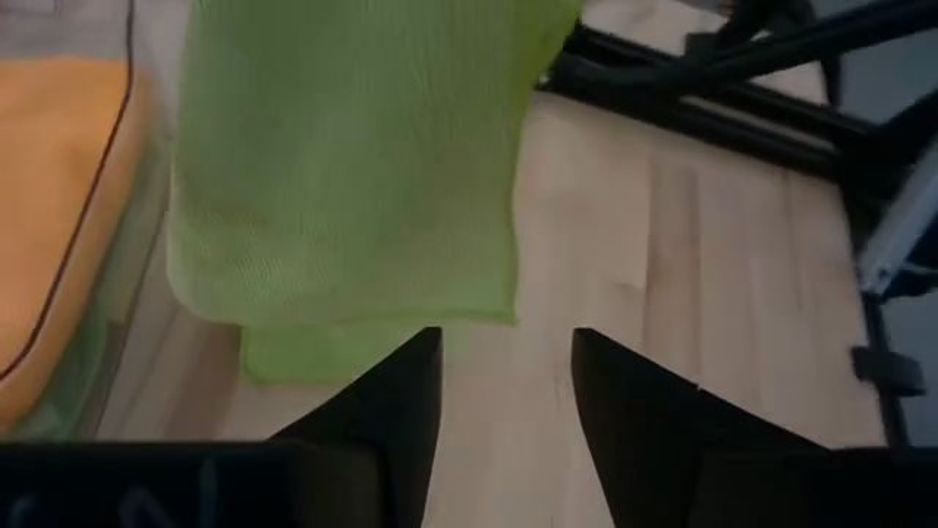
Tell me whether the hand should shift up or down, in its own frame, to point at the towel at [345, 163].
up
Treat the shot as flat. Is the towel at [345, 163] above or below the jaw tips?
above
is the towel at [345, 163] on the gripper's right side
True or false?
false
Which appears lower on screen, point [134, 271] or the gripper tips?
the gripper tips
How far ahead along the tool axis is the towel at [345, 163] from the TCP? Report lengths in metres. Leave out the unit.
0.049
